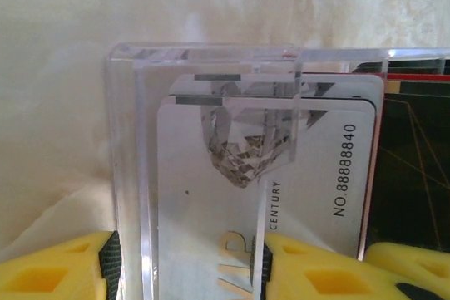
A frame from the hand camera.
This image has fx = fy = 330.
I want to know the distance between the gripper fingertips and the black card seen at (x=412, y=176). I estimate 0.068 m.
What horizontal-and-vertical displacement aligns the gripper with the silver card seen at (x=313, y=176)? Approximately 0.034 m right and 0.022 m up.
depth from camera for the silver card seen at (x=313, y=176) Its depth is about 0.088 m.
